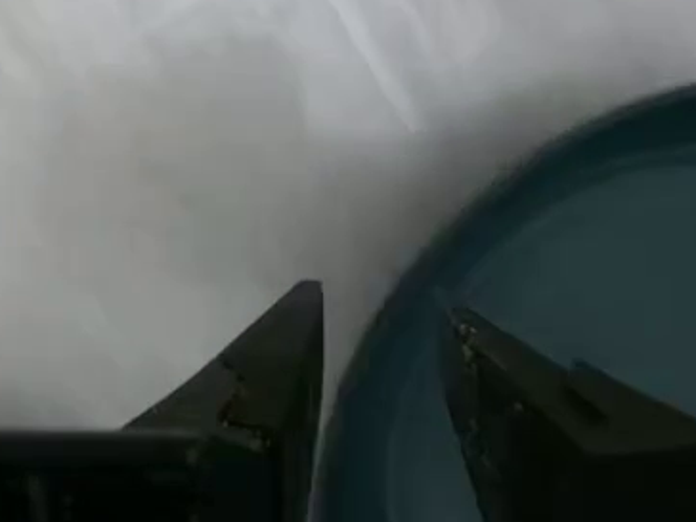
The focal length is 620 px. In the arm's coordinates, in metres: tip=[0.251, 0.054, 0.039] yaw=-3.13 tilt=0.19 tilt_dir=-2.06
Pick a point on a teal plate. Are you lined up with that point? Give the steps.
Teal plate: pixel (652, 308)
Spot straight below the gripper: (334, 231)
Error right in the image ≈ 0.083 m
Error up in the image ≈ -0.021 m
Image right, in the arm's axes = (cos(yaw), sin(yaw)) = (cos(-3.13), sin(-3.13)) = (-1.000, -0.012)
Image up, in the arm's axes = (-sin(yaw), cos(yaw)) = (0.012, -1.000)
Move = error right × image right + error up × image up = 0.083 × (-1.000, -0.012) + (-0.021) × (0.012, -1.000) = (-0.083, 0.020) m
New position = tip + move = (0.251, 0.054) + (-0.083, 0.020) = (0.168, 0.074) m
Length of the move = √((-0.083)² + 0.020²) = 0.085 m
Lined up (within 0.02 m)? 0.085 ≥ 0.02, so no
